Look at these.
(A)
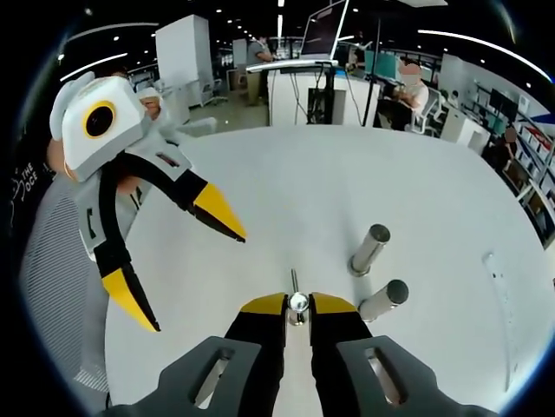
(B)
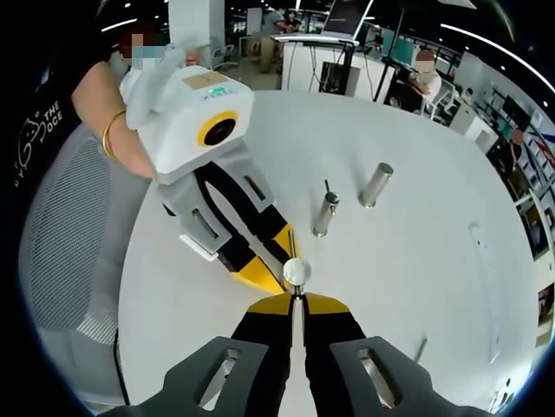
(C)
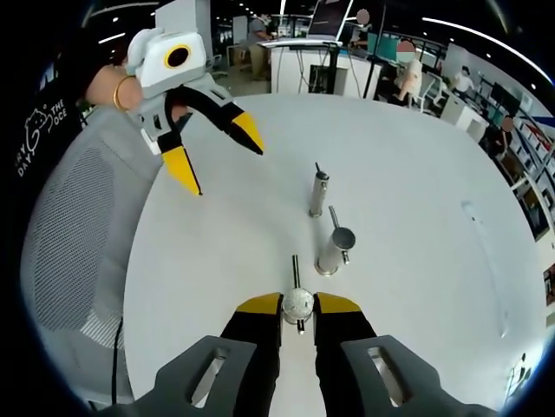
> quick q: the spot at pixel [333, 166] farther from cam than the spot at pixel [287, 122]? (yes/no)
No
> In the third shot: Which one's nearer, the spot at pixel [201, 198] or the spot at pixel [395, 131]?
The spot at pixel [201, 198]
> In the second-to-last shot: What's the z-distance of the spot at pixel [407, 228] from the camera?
22 cm
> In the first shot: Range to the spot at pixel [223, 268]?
18 cm
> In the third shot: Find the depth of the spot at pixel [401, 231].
21 cm
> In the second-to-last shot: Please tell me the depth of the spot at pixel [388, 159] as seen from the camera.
29 cm
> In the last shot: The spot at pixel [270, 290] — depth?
17 cm
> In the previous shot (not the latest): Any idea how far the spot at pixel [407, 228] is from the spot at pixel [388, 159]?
14 cm
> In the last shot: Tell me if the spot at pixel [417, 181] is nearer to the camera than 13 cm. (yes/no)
No
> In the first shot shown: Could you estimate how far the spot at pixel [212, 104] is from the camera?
325 cm
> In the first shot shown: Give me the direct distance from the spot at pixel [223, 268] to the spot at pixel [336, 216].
15 cm
